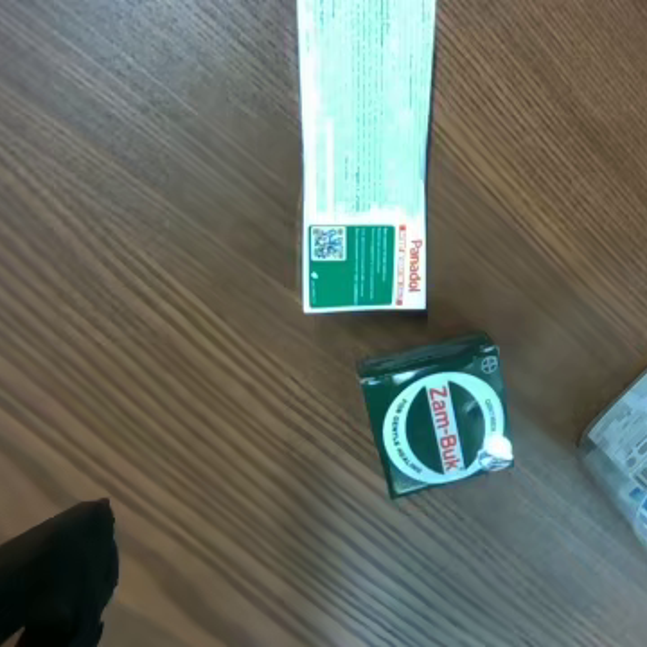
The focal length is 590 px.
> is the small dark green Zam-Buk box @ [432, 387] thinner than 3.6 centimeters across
no
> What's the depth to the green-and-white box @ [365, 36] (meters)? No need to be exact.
around 0.21 meters
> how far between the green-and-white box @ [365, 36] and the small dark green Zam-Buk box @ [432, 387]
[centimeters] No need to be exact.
around 14 centimeters
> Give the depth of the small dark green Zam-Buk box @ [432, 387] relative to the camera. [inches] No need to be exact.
around 10 inches
